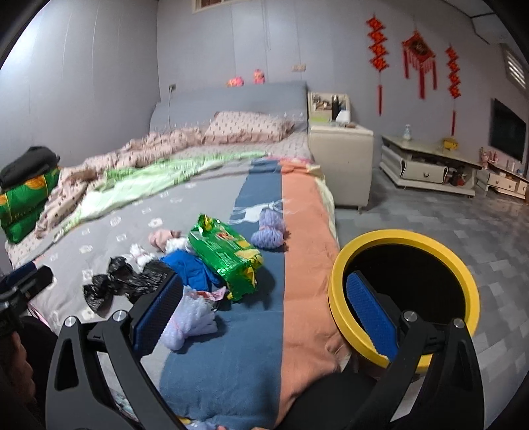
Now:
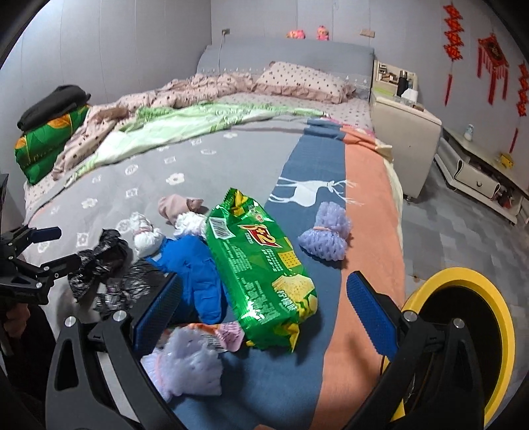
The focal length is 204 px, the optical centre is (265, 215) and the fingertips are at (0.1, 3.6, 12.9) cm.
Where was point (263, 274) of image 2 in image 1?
[228, 250]
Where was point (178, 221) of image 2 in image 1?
[167, 244]
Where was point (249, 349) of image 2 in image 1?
[230, 303]
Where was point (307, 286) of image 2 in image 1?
[255, 252]
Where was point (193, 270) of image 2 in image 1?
[186, 265]
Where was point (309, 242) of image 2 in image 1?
[258, 239]
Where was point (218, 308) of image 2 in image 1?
[205, 286]
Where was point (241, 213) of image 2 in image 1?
[210, 228]
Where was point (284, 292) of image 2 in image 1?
[242, 256]
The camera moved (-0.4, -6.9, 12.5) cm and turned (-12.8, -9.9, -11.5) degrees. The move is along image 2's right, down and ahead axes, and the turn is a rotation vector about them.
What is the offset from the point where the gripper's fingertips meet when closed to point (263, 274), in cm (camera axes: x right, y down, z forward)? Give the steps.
In image 1: (228, 250)
Lens distortion: small
Corrected for the turn = (228, 250) rotated by (12.8, 9.9, 11.5) degrees = (262, 200)
Disparity in y = 200 - 274 = -74 px
Pixels from centre = 200 - 215 = -15 px
Depth = (focal length × move down - pixels from centre × move ahead) / disparity = (204 × (-6.9) - (-15) × 12.5) / (-74) = (-1407.6 - (-187.5)) / (-74) = -1220.1 / (-74) = 16.5 cm
Right of the camera ≈ -0.2 cm
Down from the camera ≈ 5.0 cm
From the fingertips = (right, down, depth) - fingertips = (-0.2, 5.0, 16.5) - (0.1, 3.6, 12.9) = (-0.3, 1.4, 3.6) cm
Between the fingers? no
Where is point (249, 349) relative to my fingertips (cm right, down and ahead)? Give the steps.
In image 1: (230, 303)
Lens distortion: too large to triangulate
Depth ≈ 16.0 cm
Right of the camera ≈ -1.5 cm
Down from the camera ≈ 12.6 cm
From the fingertips = (right, down, depth) - fingertips = (-1.5, 12.6, 16.0) - (0.1, 3.6, 12.9) = (-1.6, 9.0, 3.1) cm
Between the fingers? no
